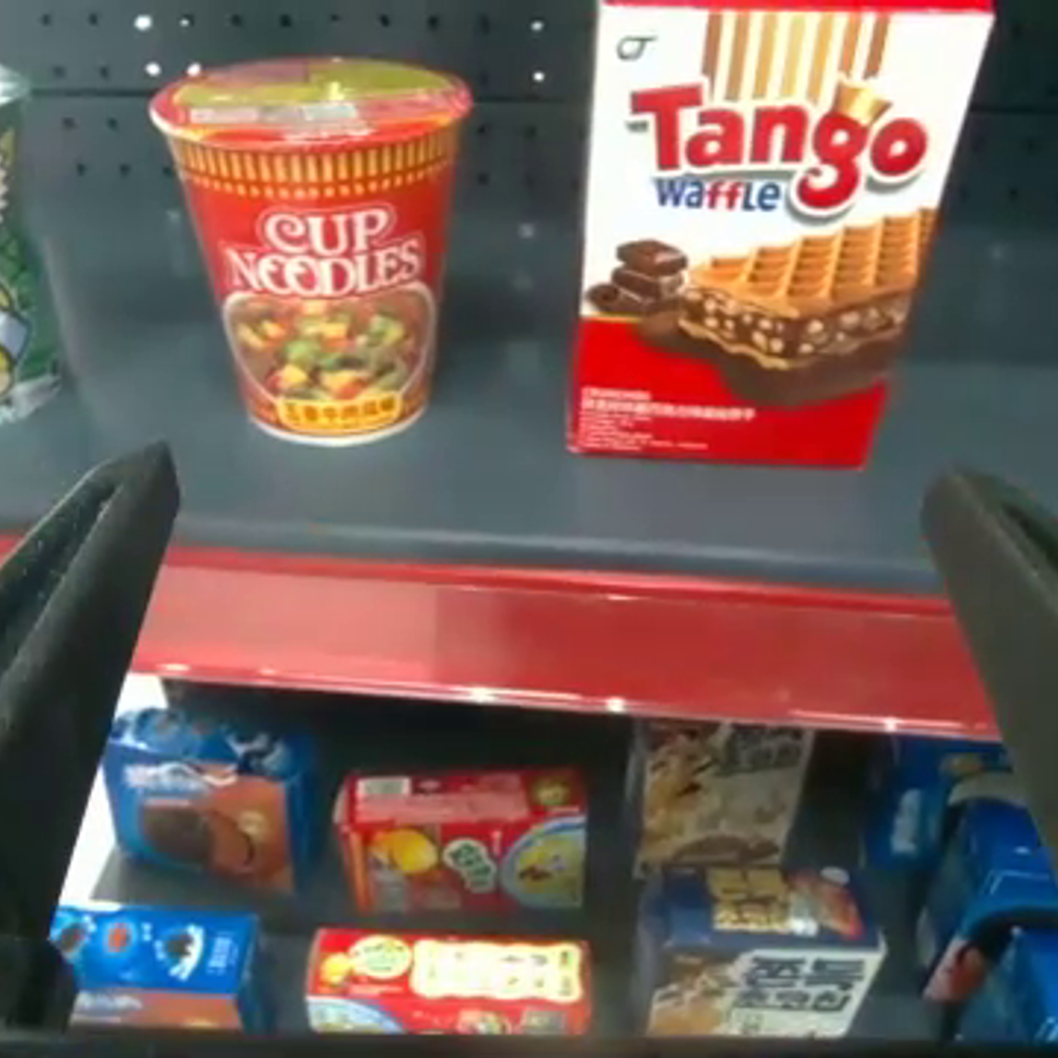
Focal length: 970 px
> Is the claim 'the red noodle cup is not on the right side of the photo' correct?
yes
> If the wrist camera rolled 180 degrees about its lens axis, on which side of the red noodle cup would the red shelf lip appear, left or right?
left
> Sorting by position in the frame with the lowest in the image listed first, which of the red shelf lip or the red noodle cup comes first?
the red shelf lip
